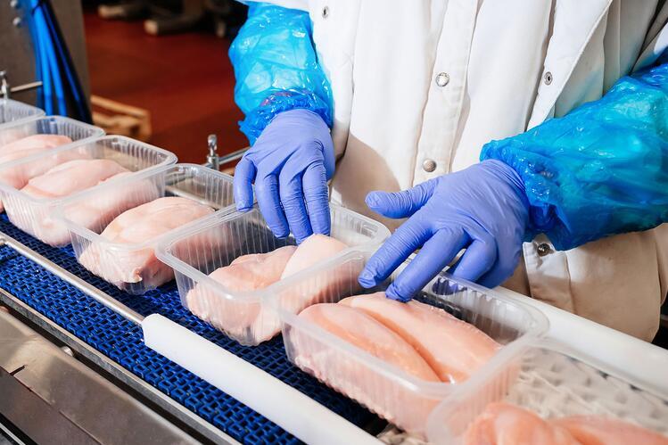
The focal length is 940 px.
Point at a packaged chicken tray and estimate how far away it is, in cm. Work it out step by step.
Location: (400, 340)
Edge pixels: (283, 329), (540, 334)
Size in pixels = sqrt((540 - 283)^2 + (334 - 329)^2) = 257 px
True size: about 21.6 cm
Depth = focal length * true size / size in pixels = 940 * 21.6 / 257 = 79.0 cm
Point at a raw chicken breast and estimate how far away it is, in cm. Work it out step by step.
Location: (267, 265)
Edge pixels: (199, 317), (345, 247)
Size in pixels = sqrt((345 - 199)^2 + (317 - 247)^2) = 162 px
True size: about 15.0 cm
Depth = focal length * true size / size in pixels = 940 * 15.0 / 162 = 87.0 cm
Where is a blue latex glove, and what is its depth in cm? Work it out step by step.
Location: (452, 229)
Edge pixels: (359, 276), (525, 197)
Size in pixels = sqrt((525 - 359)^2 + (276 - 197)^2) = 184 px
True size: about 17.0 cm
Depth = focal length * true size / size in pixels = 940 * 17.0 / 184 = 86.8 cm
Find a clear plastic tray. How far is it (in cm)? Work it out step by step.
Location: (377, 373)
Edge pixels: (284, 341), (546, 330)
Size in pixels = sqrt((546 - 284)^2 + (341 - 330)^2) = 262 px
True size: about 22.0 cm
Depth = focal length * true size / size in pixels = 940 * 22.0 / 262 = 78.9 cm
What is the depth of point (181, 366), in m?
0.816
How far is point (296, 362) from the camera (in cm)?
81.5
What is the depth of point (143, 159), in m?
1.173
